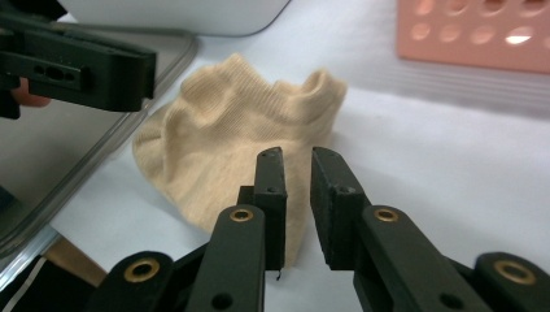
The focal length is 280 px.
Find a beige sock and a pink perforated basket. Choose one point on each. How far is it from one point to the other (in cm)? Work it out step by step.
Beige sock: pixel (234, 116), depth: about 11.8 cm
Pink perforated basket: pixel (478, 33), depth: about 14.5 cm
Offset in the image plane: about 13.1 cm
Depth offset = 14.5 - 11.8 = 2.7 cm
Distance = sqrt(offset in the image plane^2 + depth offset^2) = sqrt(13.1^2 + 2.7^2) = 13.4 cm
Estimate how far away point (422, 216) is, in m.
0.12
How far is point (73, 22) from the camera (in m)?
0.37
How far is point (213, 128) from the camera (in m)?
0.12
